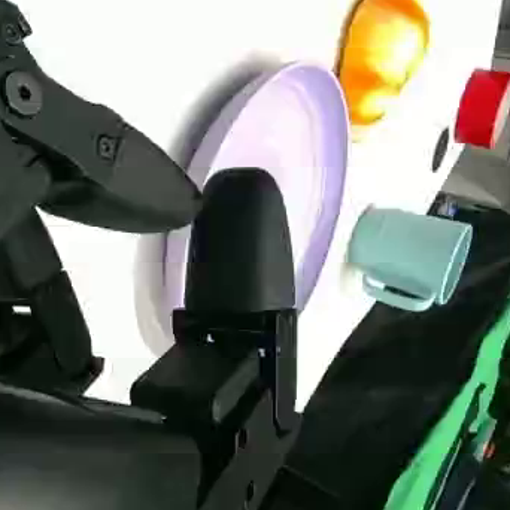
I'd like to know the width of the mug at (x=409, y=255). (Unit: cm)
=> ~11.1 cm.
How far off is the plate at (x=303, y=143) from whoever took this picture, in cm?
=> ~39.4 cm.
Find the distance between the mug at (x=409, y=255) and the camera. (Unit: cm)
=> ~53.9 cm.
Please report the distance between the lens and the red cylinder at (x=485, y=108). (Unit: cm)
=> ~72.2 cm.
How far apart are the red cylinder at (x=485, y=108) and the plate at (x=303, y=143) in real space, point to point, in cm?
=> ~45.4 cm.
